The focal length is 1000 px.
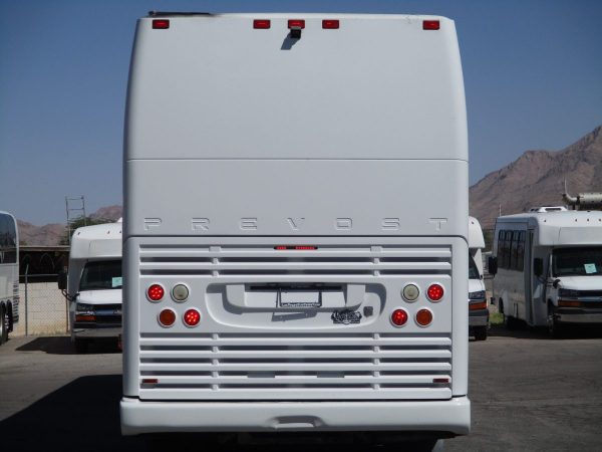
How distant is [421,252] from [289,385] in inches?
60.6

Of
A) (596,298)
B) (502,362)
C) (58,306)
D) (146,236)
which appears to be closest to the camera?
(146,236)

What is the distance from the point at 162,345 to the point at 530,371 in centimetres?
1013

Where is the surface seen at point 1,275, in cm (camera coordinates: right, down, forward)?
(-740, 123, 2464)

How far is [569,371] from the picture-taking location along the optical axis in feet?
54.7

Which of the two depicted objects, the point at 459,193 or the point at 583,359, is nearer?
the point at 459,193

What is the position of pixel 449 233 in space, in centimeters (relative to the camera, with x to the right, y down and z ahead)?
(123, 6, 823)

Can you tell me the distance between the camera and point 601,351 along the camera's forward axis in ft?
65.8

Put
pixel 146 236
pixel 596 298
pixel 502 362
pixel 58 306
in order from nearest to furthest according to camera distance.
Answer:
1. pixel 146 236
2. pixel 502 362
3. pixel 596 298
4. pixel 58 306

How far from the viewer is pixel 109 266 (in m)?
21.7

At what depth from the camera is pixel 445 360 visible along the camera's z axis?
8.25 meters

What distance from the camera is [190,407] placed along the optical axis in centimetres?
806

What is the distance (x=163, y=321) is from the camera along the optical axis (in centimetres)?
819

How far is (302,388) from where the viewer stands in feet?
26.8

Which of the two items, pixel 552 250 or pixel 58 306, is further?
pixel 58 306

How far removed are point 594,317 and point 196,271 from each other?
52.8ft

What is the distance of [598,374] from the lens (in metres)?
16.2

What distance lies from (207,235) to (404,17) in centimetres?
247

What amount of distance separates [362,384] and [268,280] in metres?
1.15

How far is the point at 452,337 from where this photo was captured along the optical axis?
8258 mm

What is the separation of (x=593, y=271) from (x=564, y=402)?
10.4m

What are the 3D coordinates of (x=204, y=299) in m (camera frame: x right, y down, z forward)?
(-0.80, 0.61, 8.21)

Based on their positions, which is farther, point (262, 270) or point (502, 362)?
point (502, 362)
